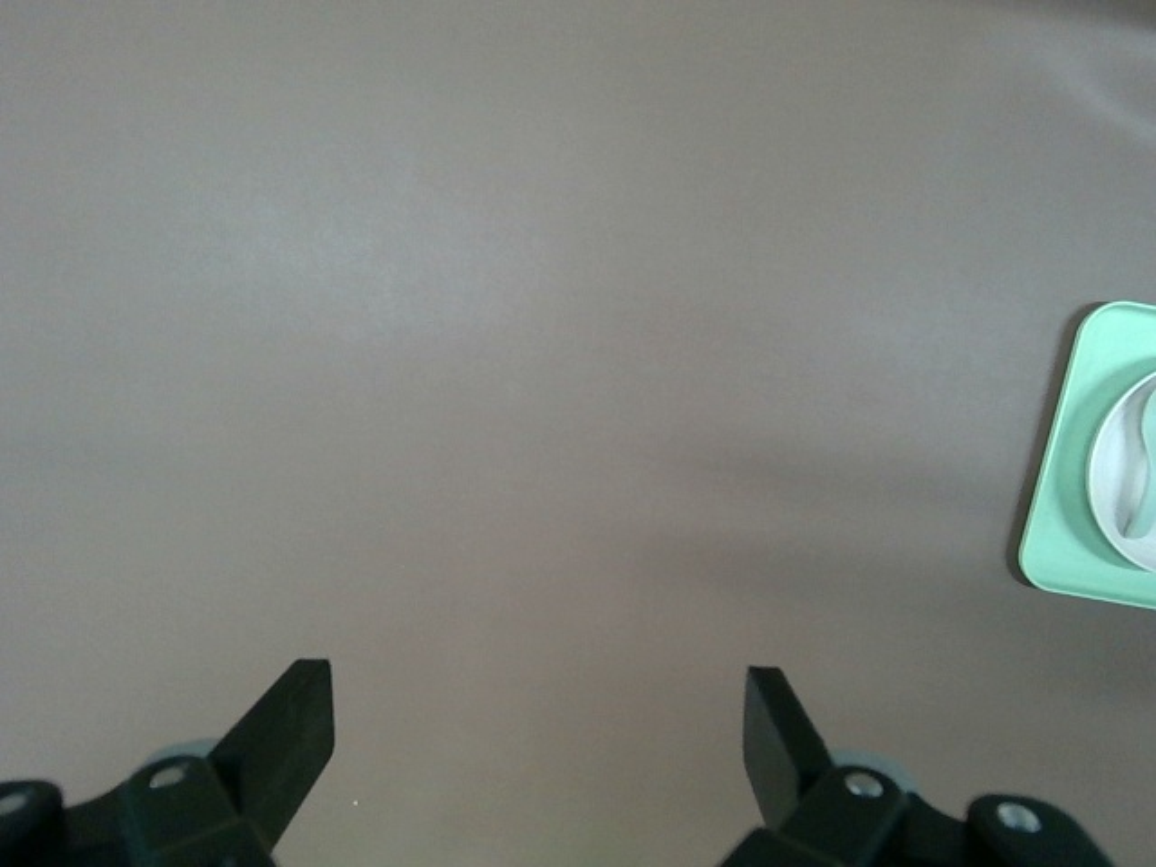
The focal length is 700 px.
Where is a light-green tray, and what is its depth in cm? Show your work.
Position in the image: (1070, 559)
Edge pixels: (1087, 316), (1087, 596)
Span in the image = 596 - 316 = 280 px
True span ≈ 25.6 cm
Depth = focal length × true span / span in the image = 700 × 25.6 / 280 = 64.0 cm
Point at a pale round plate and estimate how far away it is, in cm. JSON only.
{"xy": [1117, 461], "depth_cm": 61.8}
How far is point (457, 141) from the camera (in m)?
0.601
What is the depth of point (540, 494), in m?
0.637
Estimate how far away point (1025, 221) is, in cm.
60.8
